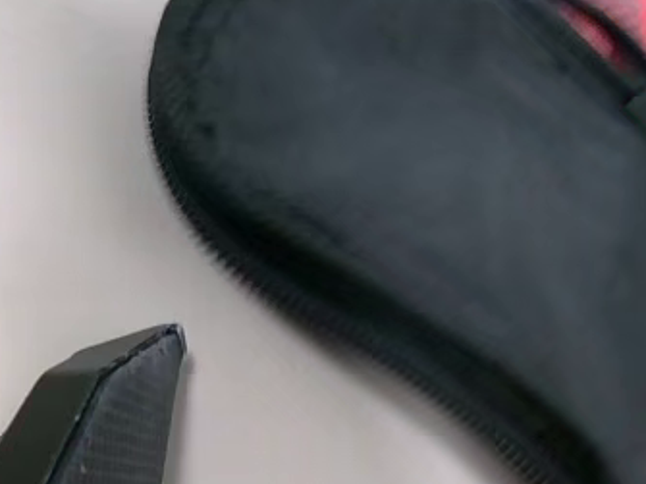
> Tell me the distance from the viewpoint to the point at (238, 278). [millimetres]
115 millimetres
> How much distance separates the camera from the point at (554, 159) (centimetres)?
17.0 centimetres
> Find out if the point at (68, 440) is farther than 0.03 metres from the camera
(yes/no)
yes
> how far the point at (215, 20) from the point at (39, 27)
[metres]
0.030 metres
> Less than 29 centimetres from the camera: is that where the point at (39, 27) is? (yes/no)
yes
